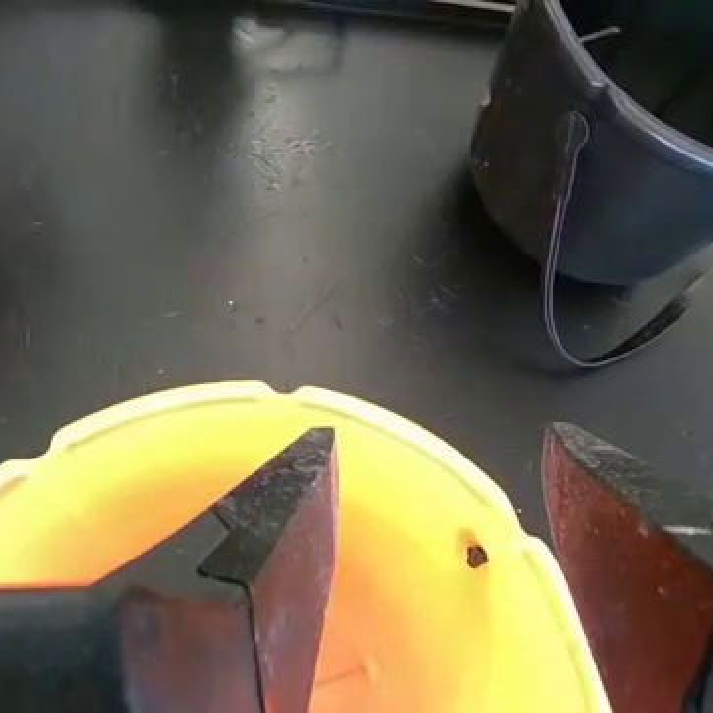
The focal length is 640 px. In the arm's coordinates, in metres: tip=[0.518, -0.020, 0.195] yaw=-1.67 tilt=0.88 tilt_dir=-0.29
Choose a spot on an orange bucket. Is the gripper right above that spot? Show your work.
Orange bucket: pixel (490, 632)
Spot straight below the gripper: (301, 602)
Gap right in the image: about 0.046 m
Gap up in the image: about -0.020 m
Image right, in the arm's axes = (cos(yaw), sin(yaw)) = (cos(-1.67), sin(-1.67)) = (-0.099, -0.995)
Image up, in the arm's axes = (-sin(yaw), cos(yaw)) = (0.995, -0.099)
Move = gap right * image right + gap up * image up = 0.046 * (-0.099, -0.995) + (-0.020) * (0.995, -0.099) = (-0.024, -0.044) m
Goal = tip + move = (0.518, -0.020) + (-0.024, -0.044) = (0.494, -0.064) m
Length of the move = sqrt((-0.024)^2 + (-0.044)^2) = 0.050 m
Lined up (within 0.02 m)? 0.050 >= 0.02, so no
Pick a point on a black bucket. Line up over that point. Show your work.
Black bucket: pixel (680, 107)
Spot straight below the gripper: (301, 602)
Gap right in the image: about 0.208 m
Gap up in the image: about 0.280 m
Image right, in the arm's axes = (cos(yaw), sin(yaw)) = (cos(-1.67), sin(-1.67)) = (-0.099, -0.995)
Image up, in the arm's axes = (-sin(yaw), cos(yaw)) = (0.995, -0.099)
Move = gap right * image right + gap up * image up = 0.208 * (-0.099, -0.995) + 0.280 * (0.995, -0.099) = (0.258, -0.235) m
Goal = tip + move = (0.518, -0.020) + (0.258, -0.235) = (0.776, -0.255) m
Length of the move = sqrt(0.258^2 + (-0.235)^2) = 0.349 m
Lined up before the move (within 0.02 m)? 0.349 >= 0.02, so no
